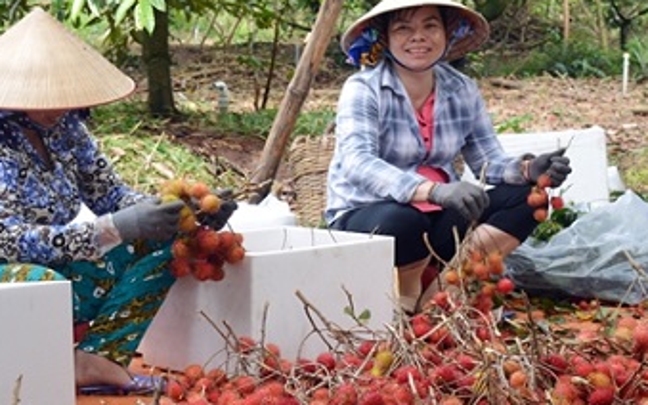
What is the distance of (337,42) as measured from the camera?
9988 mm

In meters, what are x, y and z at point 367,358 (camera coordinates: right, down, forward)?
(0.08, 0.28, 2.68)

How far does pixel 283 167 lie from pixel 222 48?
11.7ft

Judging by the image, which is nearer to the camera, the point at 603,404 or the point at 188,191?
the point at 603,404

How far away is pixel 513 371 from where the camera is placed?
2484mm

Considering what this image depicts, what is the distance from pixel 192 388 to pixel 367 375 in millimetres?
332

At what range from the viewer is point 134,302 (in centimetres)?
325

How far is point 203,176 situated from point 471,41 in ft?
5.82

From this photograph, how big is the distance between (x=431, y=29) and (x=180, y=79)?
497 centimetres

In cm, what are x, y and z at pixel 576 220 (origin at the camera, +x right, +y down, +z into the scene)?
(81, 6, 475)

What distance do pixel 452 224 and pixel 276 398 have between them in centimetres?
138

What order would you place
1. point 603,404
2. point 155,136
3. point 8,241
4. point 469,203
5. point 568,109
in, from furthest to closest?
point 568,109, point 155,136, point 469,203, point 8,241, point 603,404

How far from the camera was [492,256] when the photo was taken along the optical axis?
3471mm

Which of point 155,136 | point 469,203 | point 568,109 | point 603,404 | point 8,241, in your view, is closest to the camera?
point 603,404

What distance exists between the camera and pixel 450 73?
3947 mm

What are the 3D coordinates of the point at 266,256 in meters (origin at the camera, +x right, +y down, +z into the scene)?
(-0.13, 0.12, 3.26)

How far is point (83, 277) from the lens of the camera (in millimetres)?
3148

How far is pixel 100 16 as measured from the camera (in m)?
5.40

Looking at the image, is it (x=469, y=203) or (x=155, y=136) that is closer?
(x=469, y=203)

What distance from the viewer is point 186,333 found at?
3.40 m

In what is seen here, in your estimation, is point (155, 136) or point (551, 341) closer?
point (551, 341)

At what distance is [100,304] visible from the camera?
126 inches

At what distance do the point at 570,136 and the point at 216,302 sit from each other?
2019 mm
